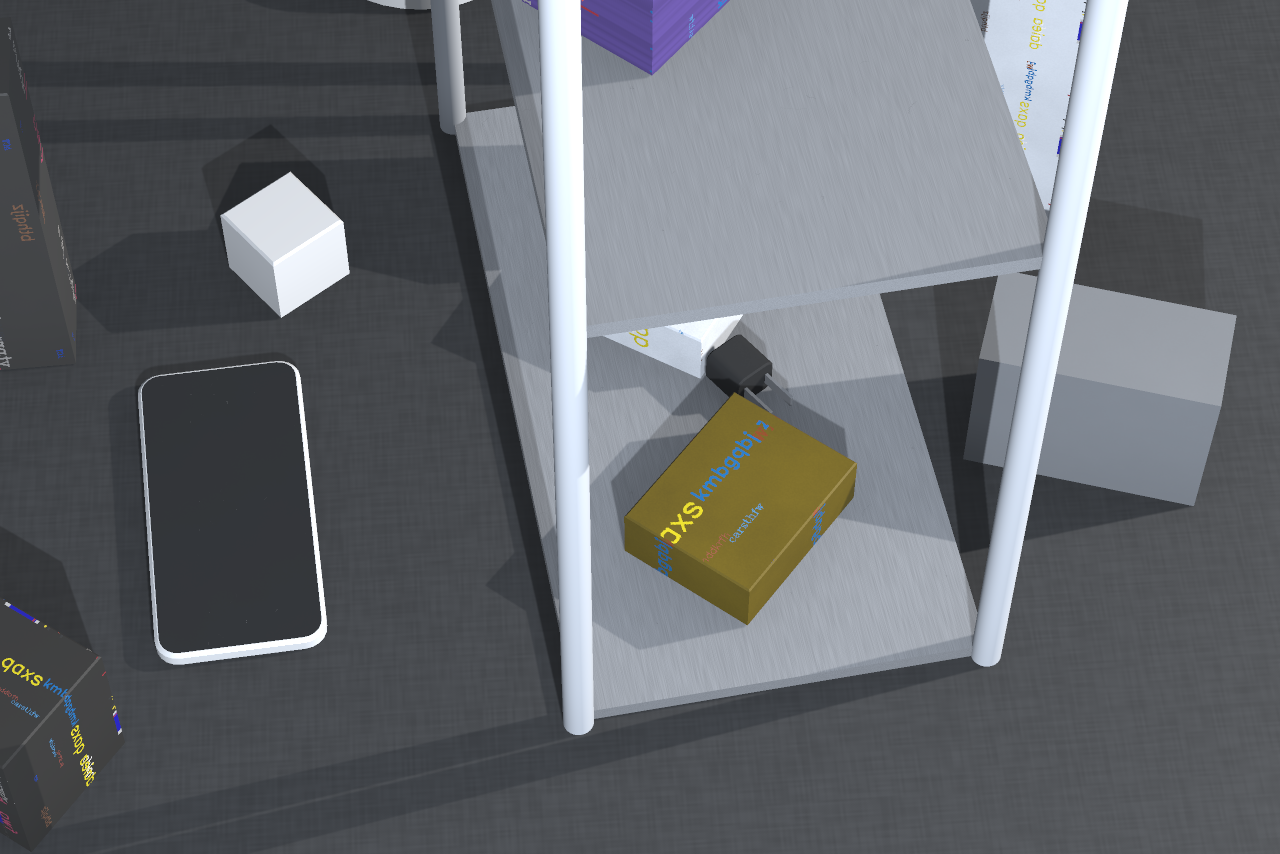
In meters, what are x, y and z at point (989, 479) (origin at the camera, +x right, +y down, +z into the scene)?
(0.159, 0.024, 1.361)

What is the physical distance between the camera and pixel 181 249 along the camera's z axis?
1.439 metres

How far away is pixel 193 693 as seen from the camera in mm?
1294

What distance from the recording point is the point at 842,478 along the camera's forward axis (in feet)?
4.325

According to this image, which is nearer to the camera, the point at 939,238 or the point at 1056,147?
the point at 939,238

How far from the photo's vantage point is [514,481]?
1360 mm

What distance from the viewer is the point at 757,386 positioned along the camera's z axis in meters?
1.374

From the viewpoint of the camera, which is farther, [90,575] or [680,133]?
[90,575]

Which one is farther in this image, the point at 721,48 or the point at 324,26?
the point at 324,26

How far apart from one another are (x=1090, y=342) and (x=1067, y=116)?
304 millimetres

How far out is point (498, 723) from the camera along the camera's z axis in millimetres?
1286

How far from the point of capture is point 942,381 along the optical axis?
139.4 centimetres

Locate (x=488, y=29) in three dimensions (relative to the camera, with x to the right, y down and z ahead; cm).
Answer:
(-7.7, -20.3, 152.3)

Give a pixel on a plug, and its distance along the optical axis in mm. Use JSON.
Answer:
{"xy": [743, 371], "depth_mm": 1364}

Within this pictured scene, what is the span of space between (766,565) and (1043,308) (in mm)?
238

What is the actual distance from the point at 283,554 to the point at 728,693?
208 millimetres

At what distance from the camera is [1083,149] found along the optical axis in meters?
1.025

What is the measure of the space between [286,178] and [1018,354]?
0.359m

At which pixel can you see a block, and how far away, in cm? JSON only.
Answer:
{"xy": [1109, 389], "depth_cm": 130.0}
